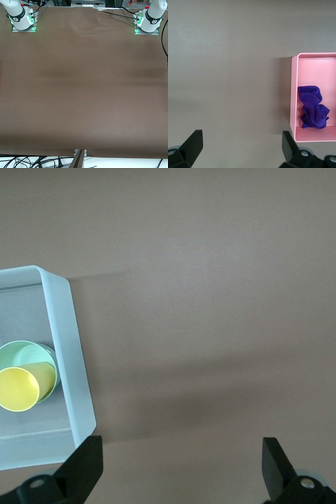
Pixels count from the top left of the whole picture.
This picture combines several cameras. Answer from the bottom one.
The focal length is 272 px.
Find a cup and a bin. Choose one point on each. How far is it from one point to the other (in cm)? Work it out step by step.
Cup: at (16, 388), depth ≈ 44.8 cm
Bin: at (62, 349), depth ≈ 44.1 cm
Difference across the image ≈ 10.4 cm
Depth difference = 44.8 − 44.1 = 0.7 cm
Distance = √(difference across the image² + depth difference²) = √(10.4² + 0.7²) = 10.4 cm
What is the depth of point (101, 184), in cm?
49.2
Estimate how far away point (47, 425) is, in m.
0.548
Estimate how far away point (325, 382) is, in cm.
53.9
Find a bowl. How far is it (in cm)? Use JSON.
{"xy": [19, 355], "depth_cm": 53.0}
